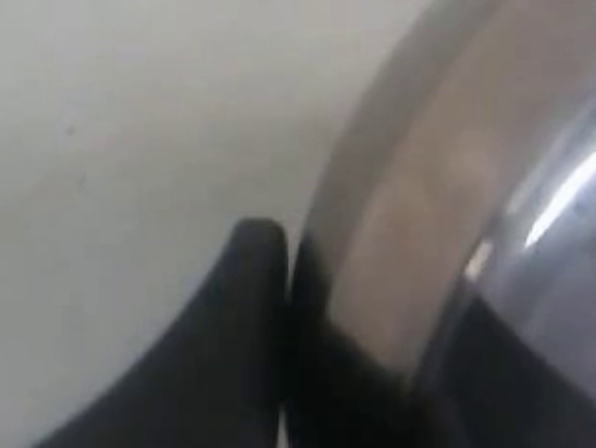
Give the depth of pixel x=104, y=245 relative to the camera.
15.1 centimetres.

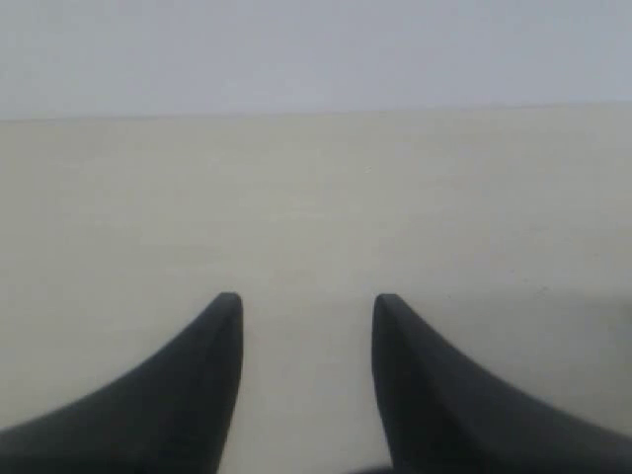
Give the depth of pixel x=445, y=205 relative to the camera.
49.0 centimetres.

